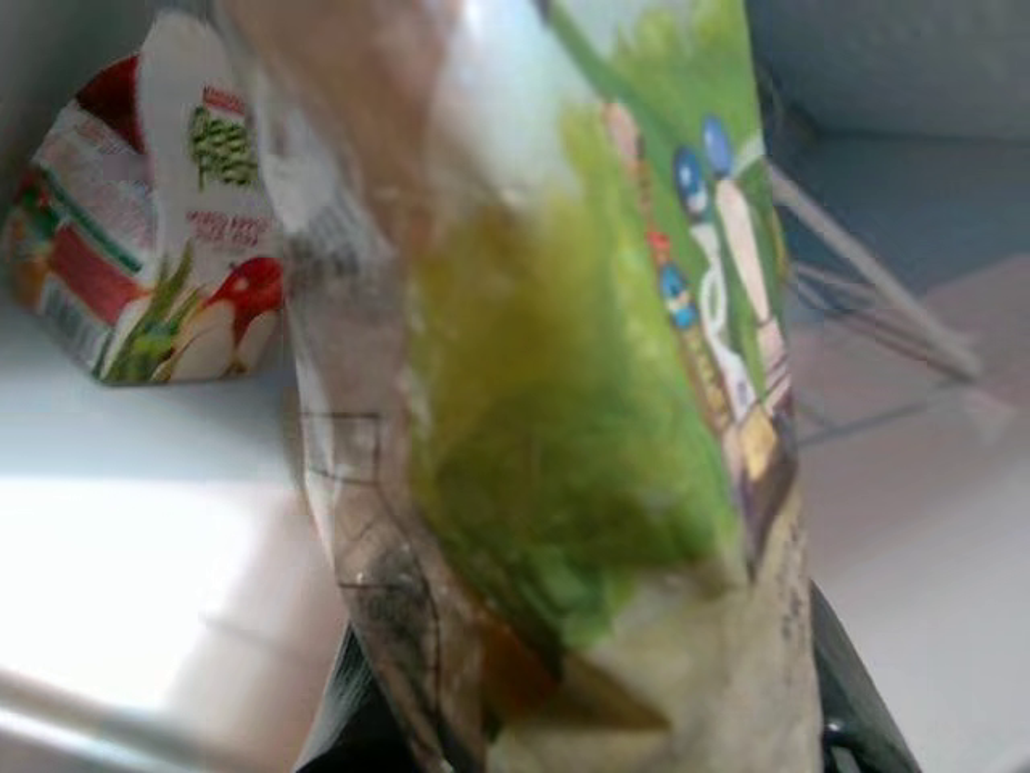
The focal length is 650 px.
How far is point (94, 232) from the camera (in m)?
0.219
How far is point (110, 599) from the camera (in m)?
0.163
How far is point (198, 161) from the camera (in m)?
0.229
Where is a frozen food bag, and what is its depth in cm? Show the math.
Pixel: (140, 240)
Edge pixels: (98, 75), (174, 380)
Size in the image = sqrt((174 - 98)^2 + (380 - 75)^2) = 314 px
Physical size: about 10.6 cm
Depth = focal length * physical size / size in the image = 650 * 10.6 / 314 = 21.9 cm
